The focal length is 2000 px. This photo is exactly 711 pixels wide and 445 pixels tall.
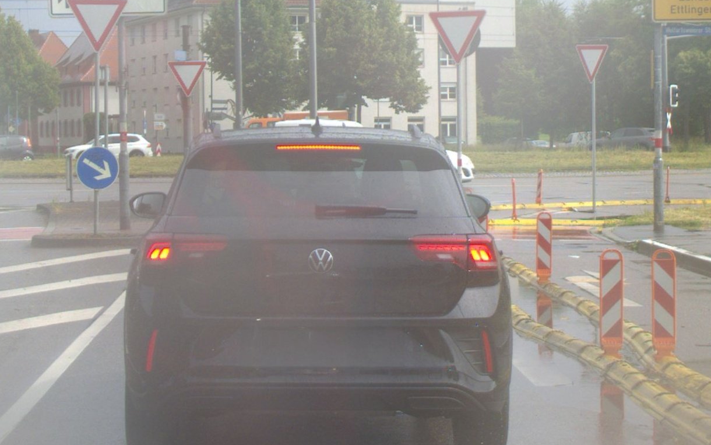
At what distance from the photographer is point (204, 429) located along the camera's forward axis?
8.54 m

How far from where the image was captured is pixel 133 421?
337 inches

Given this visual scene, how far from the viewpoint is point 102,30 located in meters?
27.1

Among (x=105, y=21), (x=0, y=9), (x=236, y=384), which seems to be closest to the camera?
(x=236, y=384)

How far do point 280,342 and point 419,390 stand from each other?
2.08 feet

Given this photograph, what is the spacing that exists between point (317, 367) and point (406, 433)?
18.7 inches

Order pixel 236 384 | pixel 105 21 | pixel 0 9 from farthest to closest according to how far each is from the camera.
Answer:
pixel 0 9, pixel 105 21, pixel 236 384

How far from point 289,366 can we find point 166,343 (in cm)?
54

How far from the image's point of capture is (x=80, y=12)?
31062 millimetres

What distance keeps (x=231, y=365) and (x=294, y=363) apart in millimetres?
273

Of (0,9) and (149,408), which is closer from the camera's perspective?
(149,408)

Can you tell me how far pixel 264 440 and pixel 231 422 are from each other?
169 mm

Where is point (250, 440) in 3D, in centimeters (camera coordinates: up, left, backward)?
(-93, 45, -856)

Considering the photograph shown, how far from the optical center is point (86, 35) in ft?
88.8

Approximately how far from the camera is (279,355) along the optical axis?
333 inches

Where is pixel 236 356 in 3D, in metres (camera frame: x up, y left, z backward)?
(-0.56, 0.51, -8.52)

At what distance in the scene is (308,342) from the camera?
8531 millimetres

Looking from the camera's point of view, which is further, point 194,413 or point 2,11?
point 2,11

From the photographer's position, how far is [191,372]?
28.2 feet

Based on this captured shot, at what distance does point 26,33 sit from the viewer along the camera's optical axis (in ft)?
88.4

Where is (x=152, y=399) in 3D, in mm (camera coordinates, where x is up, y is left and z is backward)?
(-754, 870, -8582)

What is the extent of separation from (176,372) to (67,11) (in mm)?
23198

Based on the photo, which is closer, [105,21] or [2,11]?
[105,21]
